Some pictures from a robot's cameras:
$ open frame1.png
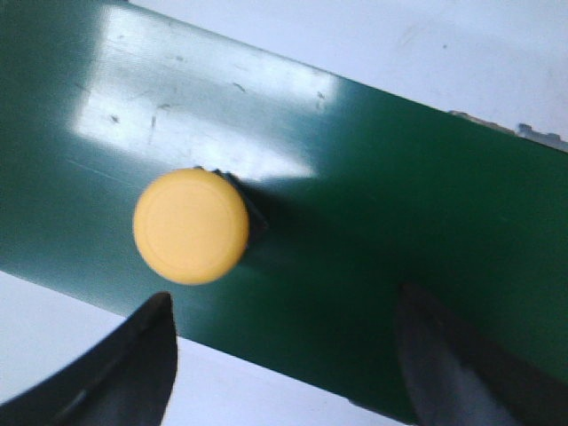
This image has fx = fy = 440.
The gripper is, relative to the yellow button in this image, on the right.
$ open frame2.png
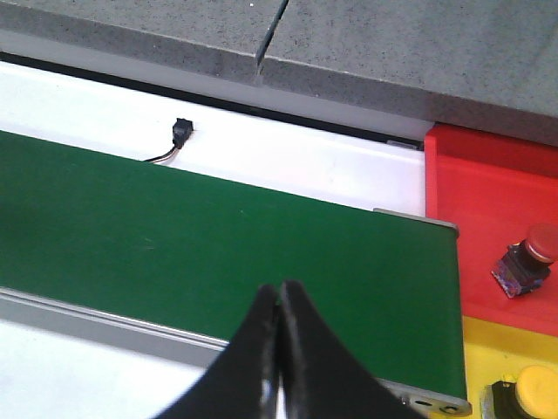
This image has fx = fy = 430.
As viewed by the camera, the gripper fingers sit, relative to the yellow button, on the left.
